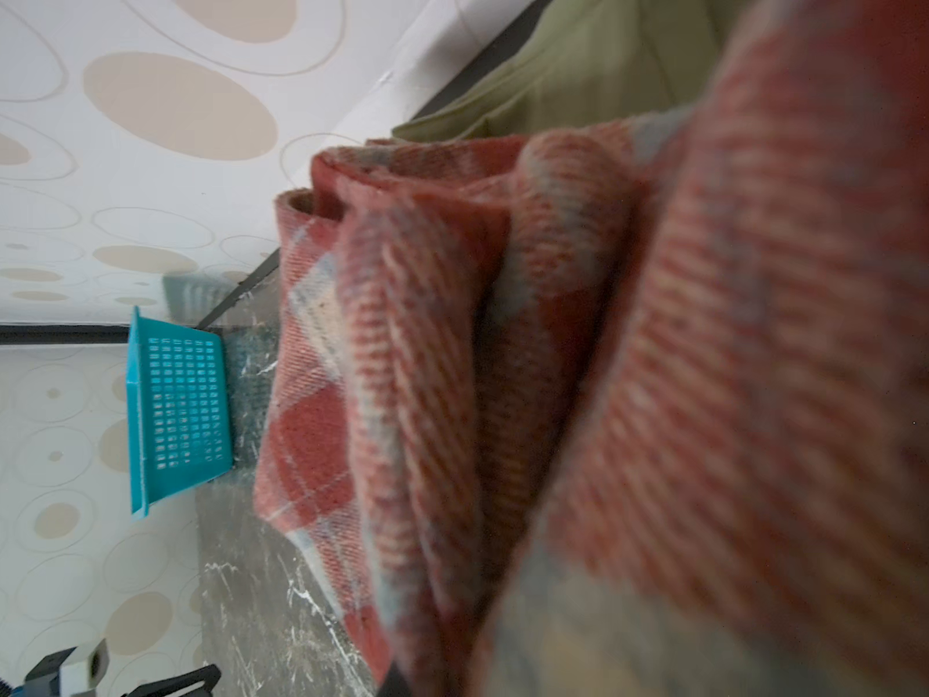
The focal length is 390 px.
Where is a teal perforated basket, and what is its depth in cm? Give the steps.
Location: (182, 410)
Endpoints: (174, 324), (182, 491)
Apparent size = √((182 - 174)² + (491 - 324)²) = 167 px
Actual size ≈ 21.5 cm
Distance from the camera = focal length · actual size / apparent size = 390 · 21.5 / 167 = 50.2 cm
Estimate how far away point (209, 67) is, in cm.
21.9
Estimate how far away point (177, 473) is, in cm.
50.7
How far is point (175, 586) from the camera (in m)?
0.830
